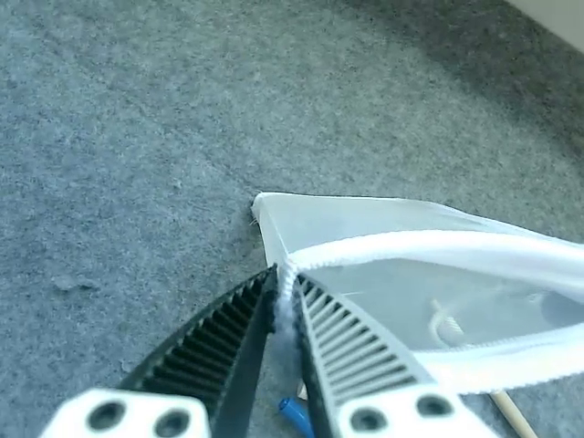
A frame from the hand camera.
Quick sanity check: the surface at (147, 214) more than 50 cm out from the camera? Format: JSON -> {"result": false}
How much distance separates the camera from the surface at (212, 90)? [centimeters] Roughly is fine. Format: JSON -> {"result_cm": 34}
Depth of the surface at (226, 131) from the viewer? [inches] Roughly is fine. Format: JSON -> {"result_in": 13}
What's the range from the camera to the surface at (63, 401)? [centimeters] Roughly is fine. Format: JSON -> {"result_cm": 27}
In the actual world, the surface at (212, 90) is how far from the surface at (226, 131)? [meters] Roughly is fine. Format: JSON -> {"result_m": 0.04}
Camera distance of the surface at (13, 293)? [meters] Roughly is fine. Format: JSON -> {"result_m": 0.28}
